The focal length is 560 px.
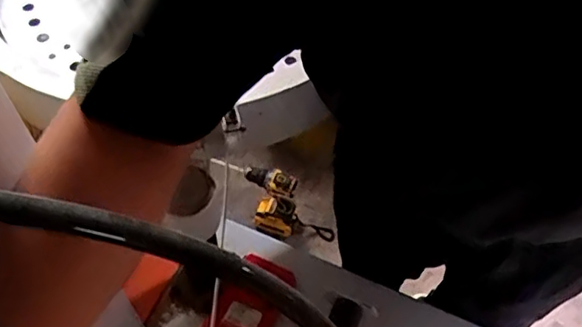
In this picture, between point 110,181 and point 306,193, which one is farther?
point 306,193

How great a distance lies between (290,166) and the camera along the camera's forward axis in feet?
5.333

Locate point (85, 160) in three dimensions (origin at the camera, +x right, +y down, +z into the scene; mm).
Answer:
(-130, -2, 354)

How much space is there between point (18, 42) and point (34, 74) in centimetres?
9.2

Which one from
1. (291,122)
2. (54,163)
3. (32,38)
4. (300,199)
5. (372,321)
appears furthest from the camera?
(300,199)

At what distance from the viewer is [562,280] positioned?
710 millimetres

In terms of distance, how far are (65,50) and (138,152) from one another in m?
0.497

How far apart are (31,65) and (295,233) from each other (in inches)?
40.67

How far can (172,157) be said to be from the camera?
0.391 metres

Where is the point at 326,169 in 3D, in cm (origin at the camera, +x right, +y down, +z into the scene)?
(11.2, 1.7, 174.8)

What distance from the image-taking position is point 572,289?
0.746 metres

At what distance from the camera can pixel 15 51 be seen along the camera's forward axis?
2.492 feet

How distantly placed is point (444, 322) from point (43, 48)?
29.58 inches

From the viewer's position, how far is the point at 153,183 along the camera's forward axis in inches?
15.40

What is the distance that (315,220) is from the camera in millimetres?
1719

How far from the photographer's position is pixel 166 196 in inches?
15.92

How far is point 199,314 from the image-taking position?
3.021ft

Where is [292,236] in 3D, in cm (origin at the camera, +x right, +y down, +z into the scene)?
(0.3, 21.3, 163.1)

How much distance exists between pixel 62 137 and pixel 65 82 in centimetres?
43.4

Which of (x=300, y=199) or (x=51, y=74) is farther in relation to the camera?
(x=300, y=199)

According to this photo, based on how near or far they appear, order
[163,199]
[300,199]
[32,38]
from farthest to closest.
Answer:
[300,199]
[32,38]
[163,199]

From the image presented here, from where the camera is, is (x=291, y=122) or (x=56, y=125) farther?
(x=291, y=122)
